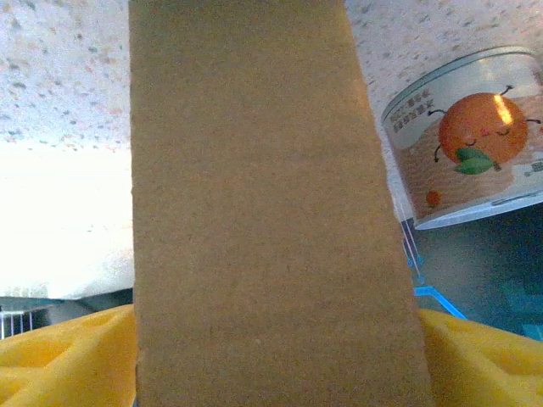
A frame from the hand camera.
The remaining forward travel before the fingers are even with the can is 3 inches.
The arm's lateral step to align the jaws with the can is 3 inches right.
